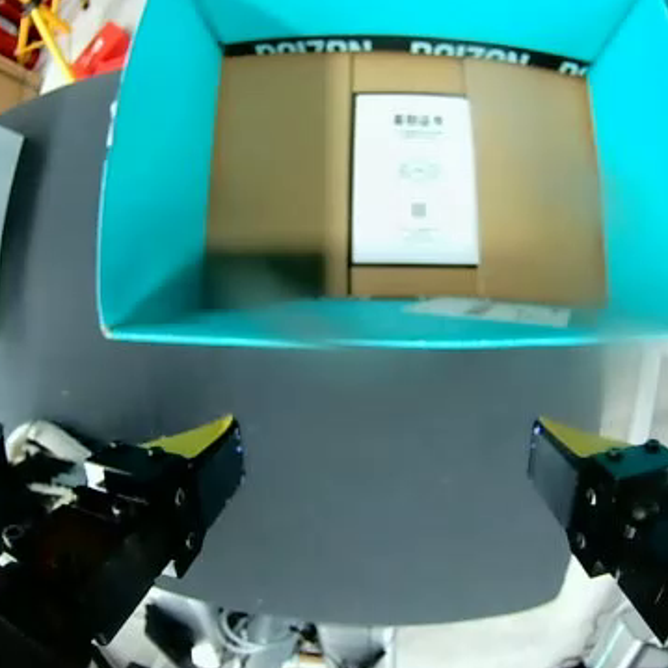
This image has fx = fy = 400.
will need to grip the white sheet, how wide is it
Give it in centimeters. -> 11.2
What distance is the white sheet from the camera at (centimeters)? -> 34.7
